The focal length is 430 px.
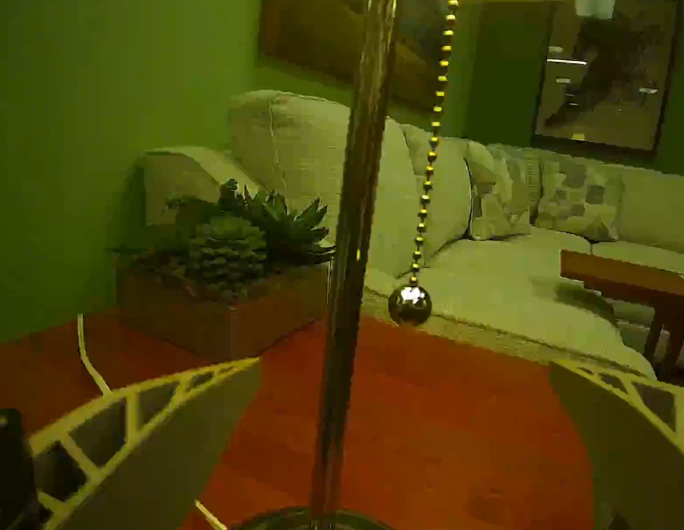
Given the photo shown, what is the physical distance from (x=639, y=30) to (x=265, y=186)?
2.631 m

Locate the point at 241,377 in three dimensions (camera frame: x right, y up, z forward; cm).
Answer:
(-2.5, -2.7, 10.4)

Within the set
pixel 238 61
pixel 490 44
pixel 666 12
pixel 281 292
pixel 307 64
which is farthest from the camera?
pixel 490 44

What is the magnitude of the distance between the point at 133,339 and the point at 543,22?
9.655 ft

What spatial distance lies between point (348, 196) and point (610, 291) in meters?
1.062

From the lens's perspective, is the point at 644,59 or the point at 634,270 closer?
the point at 634,270

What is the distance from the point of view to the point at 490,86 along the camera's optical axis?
2.690 metres

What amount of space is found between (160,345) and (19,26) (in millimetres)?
569

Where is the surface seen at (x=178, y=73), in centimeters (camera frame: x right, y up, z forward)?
(-35.5, 40.5, 89.7)

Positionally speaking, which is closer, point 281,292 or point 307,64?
point 281,292

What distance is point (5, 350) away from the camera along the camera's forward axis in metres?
0.454

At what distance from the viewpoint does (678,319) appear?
900 mm

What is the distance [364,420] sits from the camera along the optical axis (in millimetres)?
400

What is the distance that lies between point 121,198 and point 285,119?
1.189 ft

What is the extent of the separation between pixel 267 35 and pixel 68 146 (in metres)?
0.570

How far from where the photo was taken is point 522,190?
1.927 m

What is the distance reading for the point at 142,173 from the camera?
88.7 cm

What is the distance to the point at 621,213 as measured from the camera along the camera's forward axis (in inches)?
83.20

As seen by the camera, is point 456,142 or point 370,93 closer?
point 370,93

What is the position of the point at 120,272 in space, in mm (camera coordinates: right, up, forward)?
(-275, -11, 536)

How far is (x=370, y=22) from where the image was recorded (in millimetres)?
125

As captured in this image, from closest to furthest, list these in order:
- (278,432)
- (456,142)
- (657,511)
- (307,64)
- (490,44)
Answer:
(657,511)
(278,432)
(307,64)
(456,142)
(490,44)

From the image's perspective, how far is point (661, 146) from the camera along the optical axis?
222.1 cm
